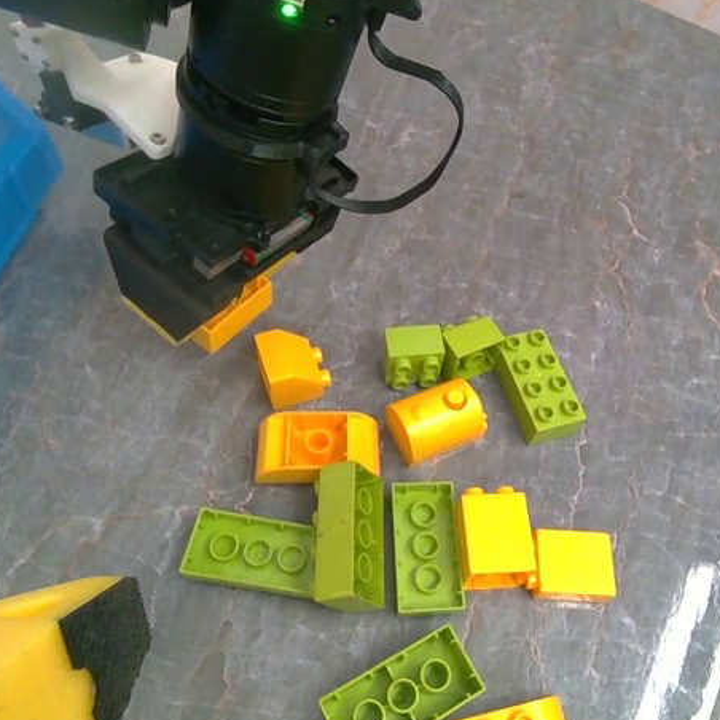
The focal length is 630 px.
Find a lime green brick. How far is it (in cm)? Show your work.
Location: (351, 505)
Edges: (349, 462), (349, 610)
Apparent size = 610 - 462 = 148 px
Actual size ≈ 6.7 cm
Distance from the camera = focal length * actual size / apparent size = 630 * 6.7 / 148 = 28.5 cm
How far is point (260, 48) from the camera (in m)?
0.200
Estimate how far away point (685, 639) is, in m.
0.312
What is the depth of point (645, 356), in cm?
40.4
